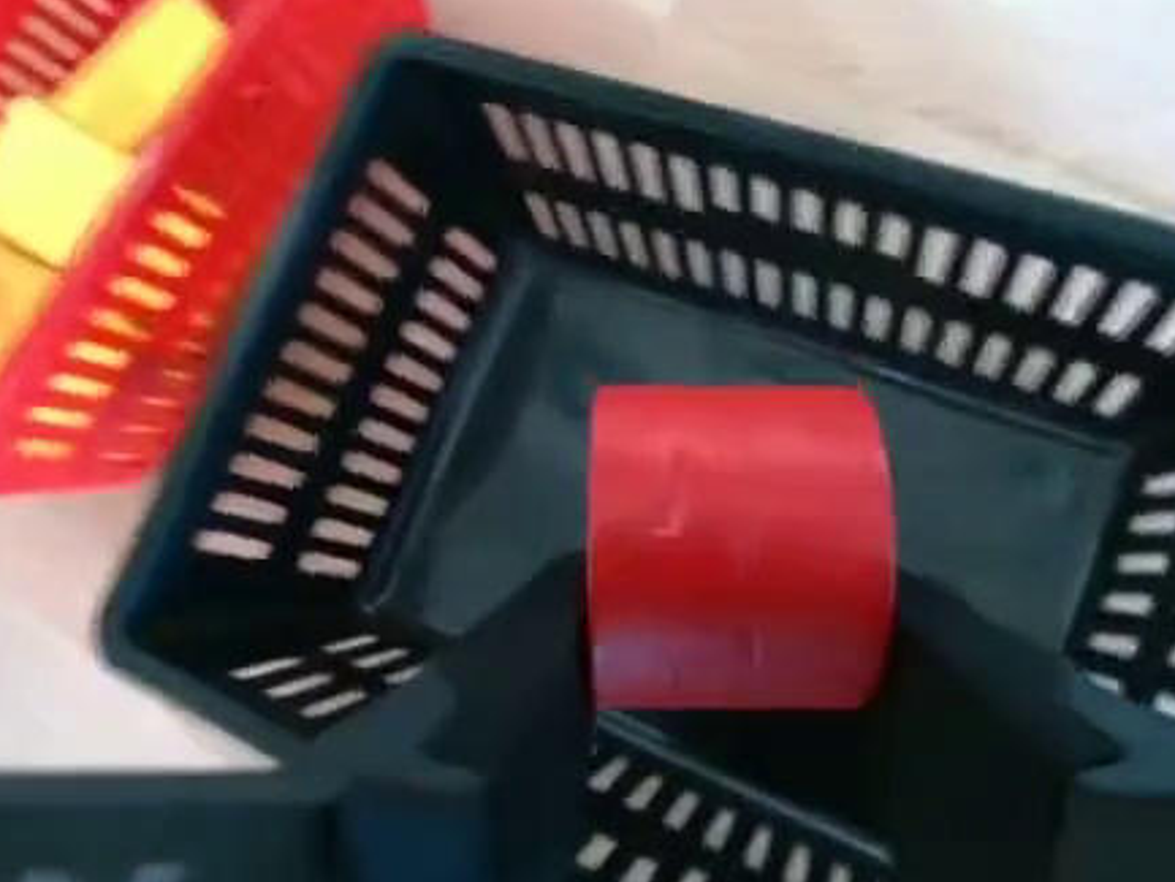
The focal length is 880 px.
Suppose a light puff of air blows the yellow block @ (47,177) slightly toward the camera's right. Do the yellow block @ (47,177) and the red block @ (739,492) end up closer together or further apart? Closer together.
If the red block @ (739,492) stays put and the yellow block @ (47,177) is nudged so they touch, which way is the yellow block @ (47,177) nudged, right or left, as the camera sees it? Right.
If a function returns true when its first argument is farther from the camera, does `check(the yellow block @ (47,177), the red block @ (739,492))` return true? Yes.
